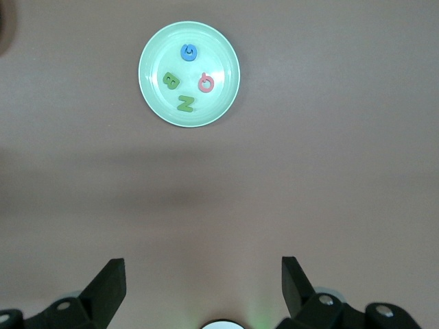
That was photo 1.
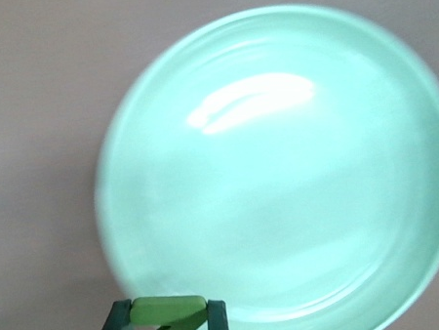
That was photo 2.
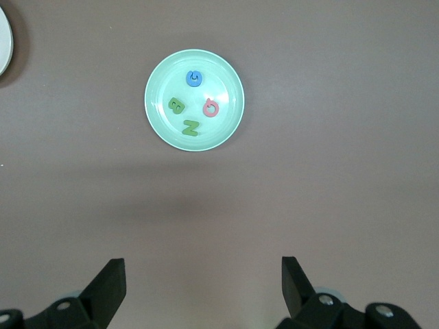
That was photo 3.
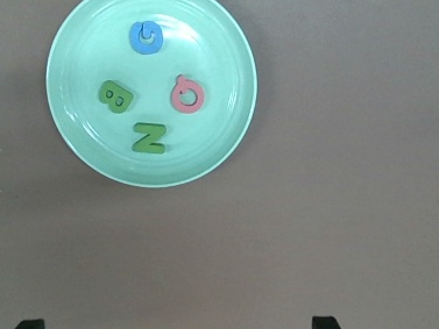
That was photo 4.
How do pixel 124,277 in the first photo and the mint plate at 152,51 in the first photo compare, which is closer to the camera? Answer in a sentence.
Measured from the camera, the closer of pixel 124,277 in the first photo and the mint plate at 152,51 in the first photo is pixel 124,277 in the first photo.

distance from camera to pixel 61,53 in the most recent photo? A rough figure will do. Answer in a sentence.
The z-distance from the camera to pixel 61,53 in the most recent photo is 413 mm.

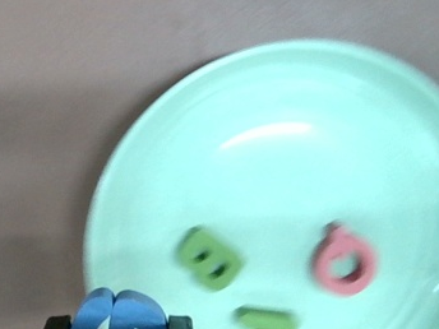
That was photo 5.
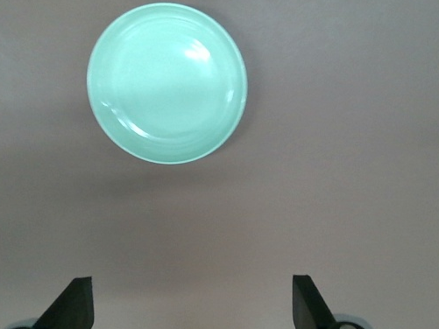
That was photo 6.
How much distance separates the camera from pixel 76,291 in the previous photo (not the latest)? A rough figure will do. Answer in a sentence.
The camera is separated from pixel 76,291 in the previous photo (not the latest) by 247 mm.

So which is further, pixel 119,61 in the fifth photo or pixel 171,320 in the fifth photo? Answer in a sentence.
As for pixel 119,61 in the fifth photo and pixel 171,320 in the fifth photo, the farther away is pixel 119,61 in the fifth photo.

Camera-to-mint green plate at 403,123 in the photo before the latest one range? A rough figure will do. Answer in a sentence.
Looking through the camera, the mint green plate at 403,123 in the photo before the latest one is about 256 mm away.

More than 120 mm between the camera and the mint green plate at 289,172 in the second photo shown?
Yes

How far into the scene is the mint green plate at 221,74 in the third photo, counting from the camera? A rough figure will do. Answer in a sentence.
The camera is separated from the mint green plate at 221,74 in the third photo by 530 mm.

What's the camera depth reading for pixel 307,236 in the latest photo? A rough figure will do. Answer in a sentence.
The camera is separated from pixel 307,236 in the latest photo by 500 mm.

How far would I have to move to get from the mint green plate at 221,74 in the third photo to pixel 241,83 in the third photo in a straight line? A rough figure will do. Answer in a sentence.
In the real scene, the mint green plate at 221,74 in the third photo and pixel 241,83 in the third photo are separated by 43 mm, point to point.

